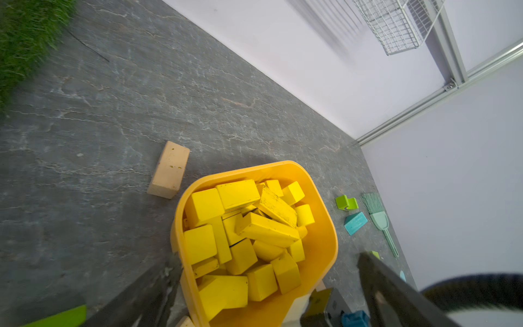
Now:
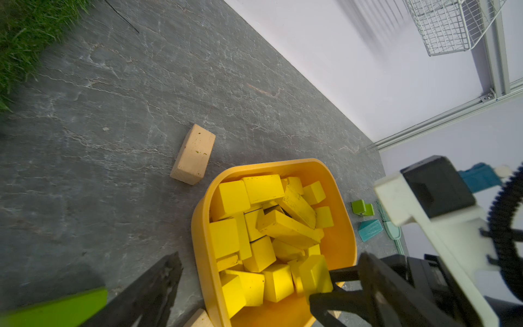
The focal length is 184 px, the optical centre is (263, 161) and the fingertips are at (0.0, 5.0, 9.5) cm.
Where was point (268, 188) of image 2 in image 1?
[242, 193]
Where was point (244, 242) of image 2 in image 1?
[223, 246]
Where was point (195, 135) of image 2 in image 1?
[168, 151]
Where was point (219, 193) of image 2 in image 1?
[193, 202]
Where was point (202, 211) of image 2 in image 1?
[175, 221]
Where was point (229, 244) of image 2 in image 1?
[205, 249]
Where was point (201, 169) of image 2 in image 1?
[176, 183]
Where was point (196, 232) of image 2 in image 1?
[174, 243]
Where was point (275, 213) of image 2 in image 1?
[251, 215]
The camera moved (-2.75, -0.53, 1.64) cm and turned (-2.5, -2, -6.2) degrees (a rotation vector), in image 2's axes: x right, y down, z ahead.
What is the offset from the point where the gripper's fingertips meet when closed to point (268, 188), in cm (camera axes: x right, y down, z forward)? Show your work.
Same point in image 1: (242, 193)
Lens distortion: small
Without the rotation = (242, 193) rotated by (2.5, 2, 6.2) degrees = (246, 183)
Disparity in x = 246 - 268 = -22 px
Pixels from centre = 246 - 263 = -17 px
Depth = (focal length * move right - pixels from centre * move ahead) / disparity = (184 * (-2.75) - (-17) * 1.64) / (-22) = (-506 - (-27.88)) / (-22) = -478.12 / (-22) = 21.7 cm
Right of the camera = (x - centre x) * depth / focal length = (268 - 263) * 21.7 / 184 = 0.6 cm
Down from the camera = (y - centre y) * depth / focal length = (188 - 161) * 21.7 / 184 = 3.2 cm
Offset = (right, down, depth) - fingertips = (0.6, 3.2, 21.7) - (0.0, 5.0, 9.5) = (0.6, -1.8, 12.2) cm
Between the fingers? no
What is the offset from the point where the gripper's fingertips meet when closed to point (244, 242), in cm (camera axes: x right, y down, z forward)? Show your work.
Same point in image 1: (223, 246)
Lens distortion: small
Without the rotation = (223, 246) rotated by (2.5, 2, 6.2) degrees = (222, 232)
Disparity in x = 222 - 244 = -22 px
Pixels from centre = 222 - 263 = -41 px
Depth = (focal length * move right - pixels from centre * move ahead) / disparity = (184 * (-2.75) - (-41) * 1.64) / (-22) = (-506 - (-67.24)) / (-22) = -438.76 / (-22) = 19.9 cm
Right of the camera ~ -2.1 cm
Down from the camera ~ 8.3 cm
Offset = (right, down, depth) - fingertips = (-2.1, 8.3, 19.9) - (0.0, 5.0, 9.5) = (-2.1, 3.3, 10.4) cm
Between the fingers? no
